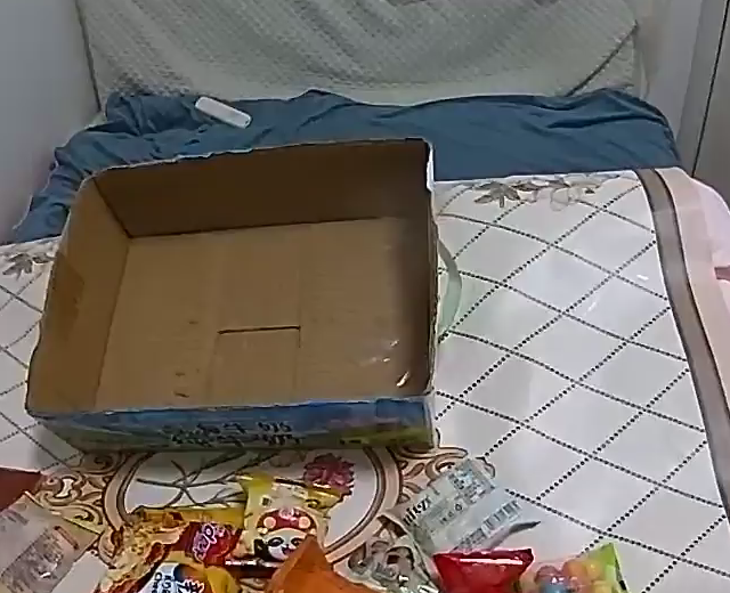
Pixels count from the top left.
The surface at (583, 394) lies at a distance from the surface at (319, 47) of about 1.32m.
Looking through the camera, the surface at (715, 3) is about 1.52m away.
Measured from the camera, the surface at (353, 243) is 0.69m away.
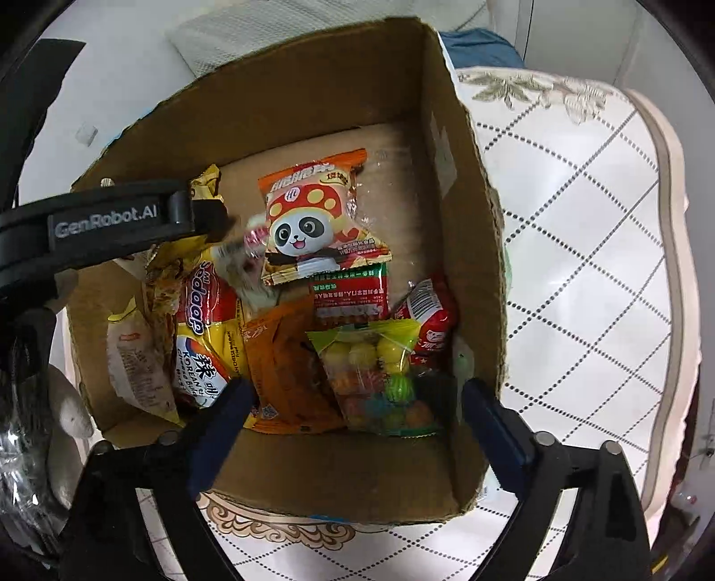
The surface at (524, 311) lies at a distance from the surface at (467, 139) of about 0.13m.
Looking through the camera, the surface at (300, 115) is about 0.17m away.
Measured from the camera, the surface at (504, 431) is 0.08m away.
